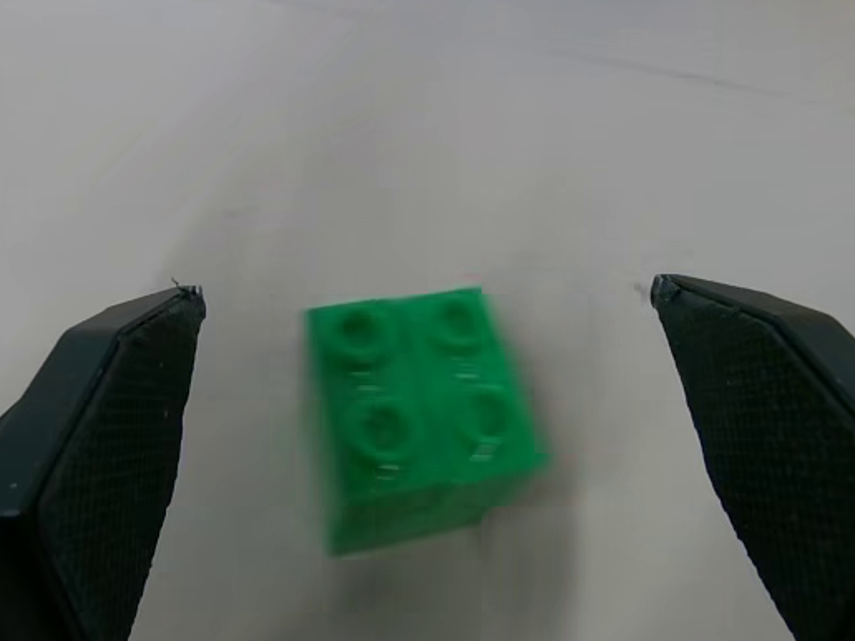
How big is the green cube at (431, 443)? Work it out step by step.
Physical size ≈ 4.1 cm
Endpoints: (414, 296), (442, 530)
Size in the image = √((442 − 414)² + (530 − 296)²) = 236 px
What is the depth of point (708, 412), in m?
0.087
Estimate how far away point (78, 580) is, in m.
0.060
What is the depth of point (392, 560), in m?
0.114
